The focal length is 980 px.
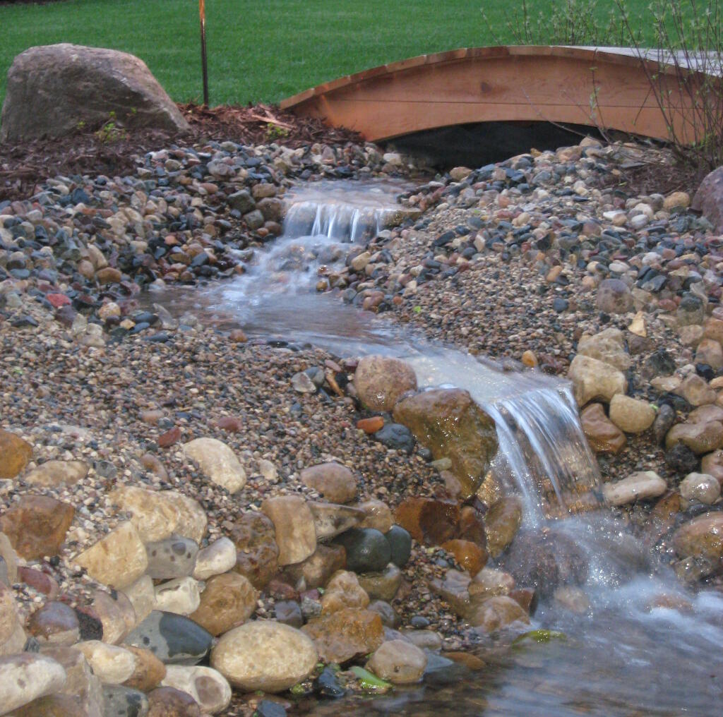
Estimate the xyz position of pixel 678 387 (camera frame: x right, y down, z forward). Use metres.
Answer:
(1.42, 0.13, 4.38)

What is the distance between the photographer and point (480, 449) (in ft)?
12.6

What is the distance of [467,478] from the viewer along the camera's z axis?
380 centimetres

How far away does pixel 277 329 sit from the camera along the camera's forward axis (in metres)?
4.79

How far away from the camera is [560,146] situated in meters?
7.64

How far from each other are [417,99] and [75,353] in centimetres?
467

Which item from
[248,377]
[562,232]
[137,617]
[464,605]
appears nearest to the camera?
[137,617]

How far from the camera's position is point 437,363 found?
4.45 meters

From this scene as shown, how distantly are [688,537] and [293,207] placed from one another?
370 centimetres

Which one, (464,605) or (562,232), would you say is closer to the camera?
(464,605)

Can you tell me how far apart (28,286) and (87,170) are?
77.1 inches

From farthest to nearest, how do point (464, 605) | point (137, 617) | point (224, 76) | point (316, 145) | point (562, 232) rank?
point (224, 76) → point (316, 145) → point (562, 232) → point (464, 605) → point (137, 617)

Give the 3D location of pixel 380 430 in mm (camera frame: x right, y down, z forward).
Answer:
(77, 285, 3877)

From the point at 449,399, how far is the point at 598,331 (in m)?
1.13

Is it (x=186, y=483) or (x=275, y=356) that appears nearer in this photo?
(x=186, y=483)

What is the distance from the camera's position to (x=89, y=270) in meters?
5.26

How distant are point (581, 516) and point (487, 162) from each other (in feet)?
14.8

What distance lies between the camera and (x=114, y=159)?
6523mm

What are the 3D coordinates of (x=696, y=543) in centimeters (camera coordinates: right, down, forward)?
(130, 72, 379)

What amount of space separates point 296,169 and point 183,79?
3.93m

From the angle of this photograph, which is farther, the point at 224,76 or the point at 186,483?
the point at 224,76

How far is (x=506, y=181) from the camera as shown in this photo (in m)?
6.24

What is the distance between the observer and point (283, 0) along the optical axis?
17141 millimetres
